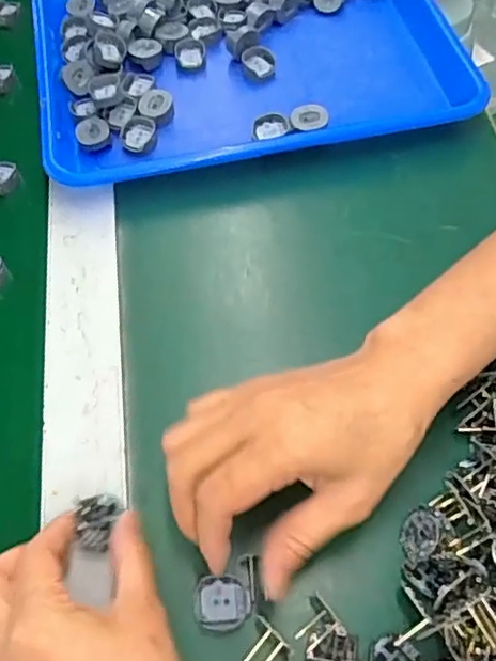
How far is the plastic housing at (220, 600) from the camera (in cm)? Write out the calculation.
Endpoints: (194, 604), (253, 604)
Actual span ~ 3.0 cm
Span in pixels = 253 - 194 = 59 px
Focal length ~ 640 px
Depth = focal length * actual span / span in pixels = 640 * 3.0 / 59 = 32.5 cm
